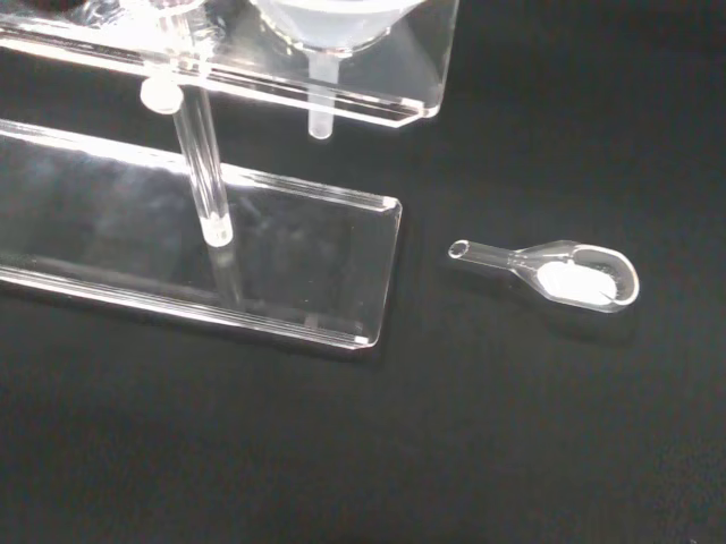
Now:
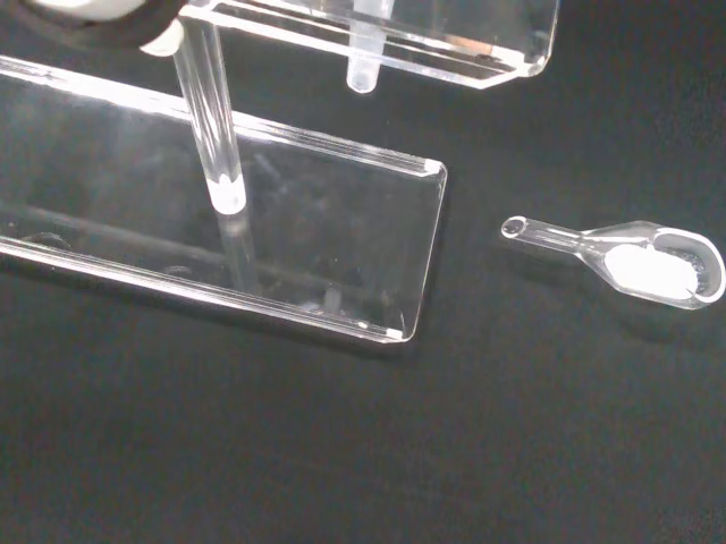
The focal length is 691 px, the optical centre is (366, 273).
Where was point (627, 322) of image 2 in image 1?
[557, 325]
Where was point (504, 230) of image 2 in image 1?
[451, 252]
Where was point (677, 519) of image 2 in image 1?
[605, 487]
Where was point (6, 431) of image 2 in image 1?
[32, 433]
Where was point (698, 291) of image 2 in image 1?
[616, 297]
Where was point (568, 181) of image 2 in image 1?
[504, 211]
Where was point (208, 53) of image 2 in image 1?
[200, 115]
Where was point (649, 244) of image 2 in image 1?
[569, 258]
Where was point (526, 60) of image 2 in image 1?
[425, 106]
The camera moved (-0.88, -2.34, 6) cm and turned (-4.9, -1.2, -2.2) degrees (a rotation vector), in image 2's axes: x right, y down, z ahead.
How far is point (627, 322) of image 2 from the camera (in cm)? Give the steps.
Same point in image 1: (557, 325)
Lens distortion: small
With the camera's turn undone = (557, 325) rotated by (4.9, 1.2, 2.2) degrees = (571, 274)
Shift in x = 571 - 627 = -56 px
Pixels from centre = 571 - 366 = 205 px
Depth = (focal length * move right - pixels from centre * move ahead) / shift = (691 * (-0.88) - 205 * 6) / (-56) = (-608.08 - 1230) / (-56) = -1838.08 / (-56) = 32.8 cm
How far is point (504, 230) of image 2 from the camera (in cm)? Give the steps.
Same point in image 1: (451, 252)
Lens distortion: small
With the camera's turn undone = (451, 252) rotated by (4.9, 1.2, 2.2) degrees = (468, 196)
Shift in x = 468 - 504 = -36 px
Pixels from centre = 468 - 366 = 102 px
Depth = (focal length * move right - pixels from centre * move ahead) / shift = (691 * (-0.88) - 102 * 6) / (-36) = (-608.08 - 612) / (-36) = -1220.08 / (-36) = 33.9 cm
